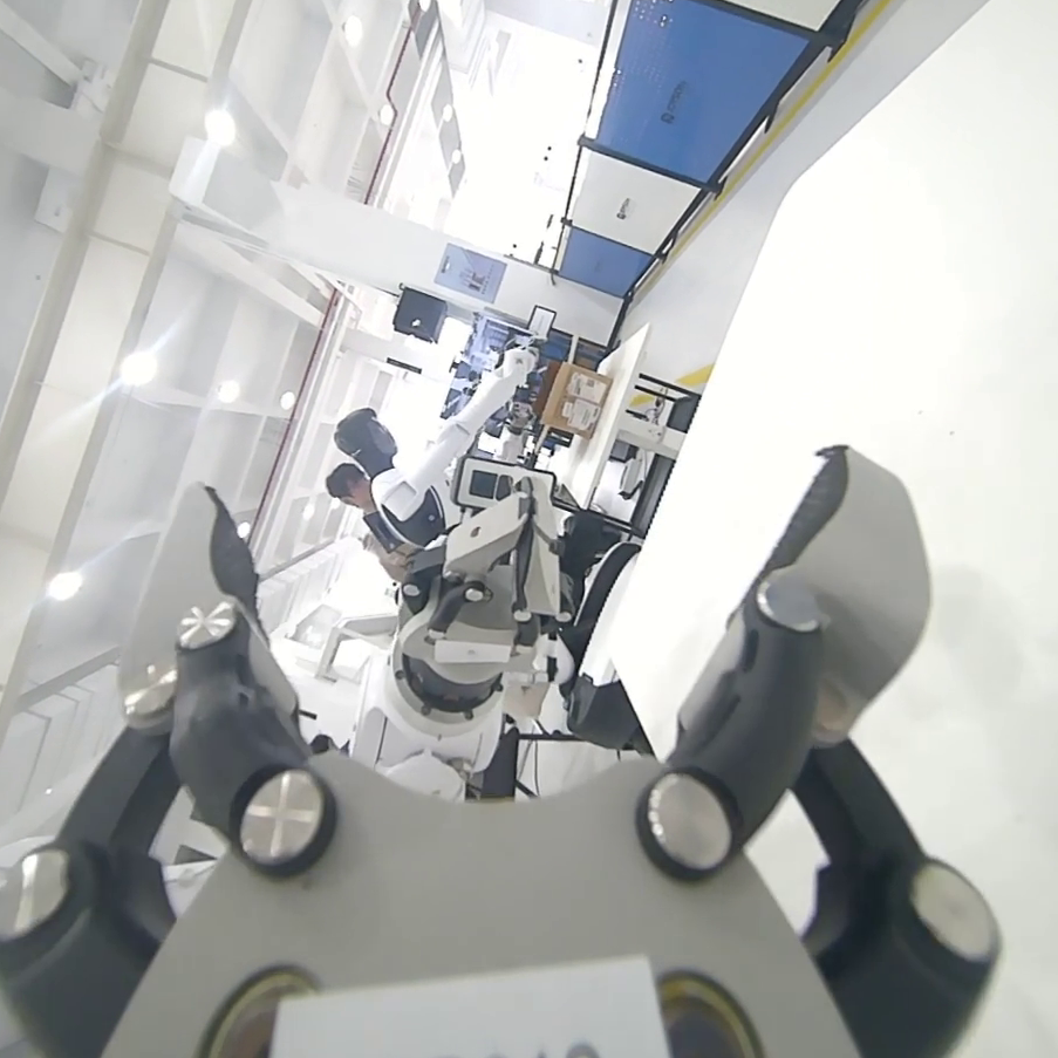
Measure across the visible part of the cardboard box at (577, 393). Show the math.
Actual size ≈ 22.8 cm
Endpoints: (565, 430), (586, 369)
Apparent size = sqrt((586 - 565)^2 + (430 - 369)^2) = 65 px
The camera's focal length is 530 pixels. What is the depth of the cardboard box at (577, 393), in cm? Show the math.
Distance = focal length * actual size / apparent size = 530 * 22.8 / 65 = 185.9 cm
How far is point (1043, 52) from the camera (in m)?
0.283
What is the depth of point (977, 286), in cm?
27.4
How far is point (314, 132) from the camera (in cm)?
488.8
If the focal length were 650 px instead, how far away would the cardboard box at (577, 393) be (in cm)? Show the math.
Distance = focal length * actual size / apparent size = 650 * 22.8 / 65 = 228.0 cm
